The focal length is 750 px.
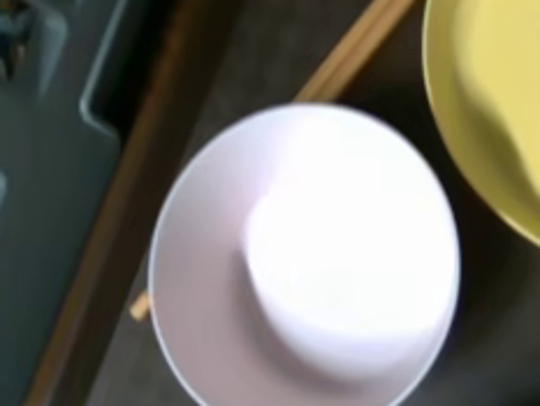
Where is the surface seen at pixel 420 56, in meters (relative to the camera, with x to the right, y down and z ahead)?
(0.062, -0.059, 0.307)

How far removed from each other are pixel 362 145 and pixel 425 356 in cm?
8.0

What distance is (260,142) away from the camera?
29.0 centimetres

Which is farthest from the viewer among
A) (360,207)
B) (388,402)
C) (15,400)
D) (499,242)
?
(15,400)

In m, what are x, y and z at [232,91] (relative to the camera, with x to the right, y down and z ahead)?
(-0.016, -0.050, 0.344)

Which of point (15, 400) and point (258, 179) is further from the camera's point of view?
point (15, 400)

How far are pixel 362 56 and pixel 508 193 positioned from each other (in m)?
0.084

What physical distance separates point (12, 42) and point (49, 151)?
1.94 inches

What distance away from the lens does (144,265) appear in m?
0.348

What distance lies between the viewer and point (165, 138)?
0.355m

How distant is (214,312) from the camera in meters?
0.307

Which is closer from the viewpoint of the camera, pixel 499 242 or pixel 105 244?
pixel 499 242

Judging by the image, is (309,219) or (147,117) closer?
(309,219)

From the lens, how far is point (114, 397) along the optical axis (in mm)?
343

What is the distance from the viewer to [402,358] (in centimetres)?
28.2

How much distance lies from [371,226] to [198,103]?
4.12 inches

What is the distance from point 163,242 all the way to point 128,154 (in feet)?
0.278

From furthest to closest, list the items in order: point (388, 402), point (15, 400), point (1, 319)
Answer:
point (15, 400), point (1, 319), point (388, 402)

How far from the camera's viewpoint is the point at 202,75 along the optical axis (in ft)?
1.157

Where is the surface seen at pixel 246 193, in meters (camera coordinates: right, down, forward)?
(-0.009, -0.004, 0.311)

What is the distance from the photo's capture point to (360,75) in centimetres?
31.8

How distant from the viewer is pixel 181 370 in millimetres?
281

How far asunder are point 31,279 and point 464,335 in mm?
196
